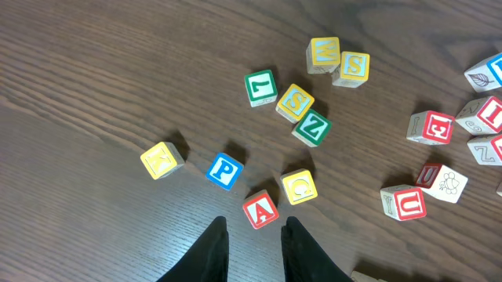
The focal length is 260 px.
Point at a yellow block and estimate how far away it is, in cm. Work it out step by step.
Pixel: (296, 181)
Edges: (293, 171), (304, 201)
Span in the image = sqrt((304 - 293)**2 + (201 - 171)**2) = 32 px
True span ~ 3.3 cm
Distance = focal length * true span / span in the image = 260 * 3.3 / 32 = 26.8 cm
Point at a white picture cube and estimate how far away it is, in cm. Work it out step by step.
Pixel: (441, 182)
Edges: (433, 197), (448, 167)
Span in the image = sqrt((448 - 433)**2 + (197 - 167)**2) = 34 px
True span ~ 3.4 cm
Distance = focal length * true span / span in the image = 260 * 3.4 / 34 = 26.0 cm
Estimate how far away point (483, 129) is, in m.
0.276
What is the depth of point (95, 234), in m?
0.296
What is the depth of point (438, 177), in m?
0.264
